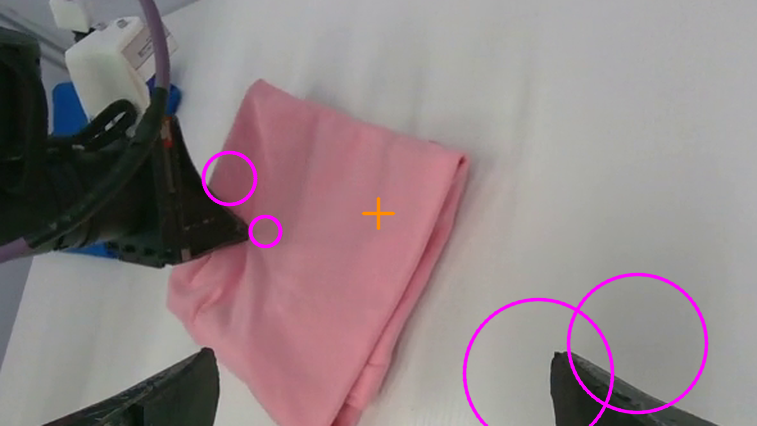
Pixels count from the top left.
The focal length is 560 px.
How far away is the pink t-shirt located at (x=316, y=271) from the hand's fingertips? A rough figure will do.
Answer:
~268mm
